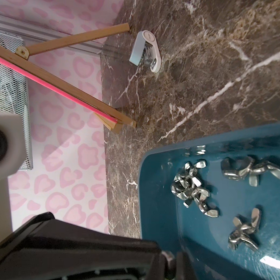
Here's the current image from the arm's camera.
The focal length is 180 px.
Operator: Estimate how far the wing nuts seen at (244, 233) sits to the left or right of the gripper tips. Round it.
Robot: Right 8 cm.
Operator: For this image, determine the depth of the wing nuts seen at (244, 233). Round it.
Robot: Roughly 18 cm.
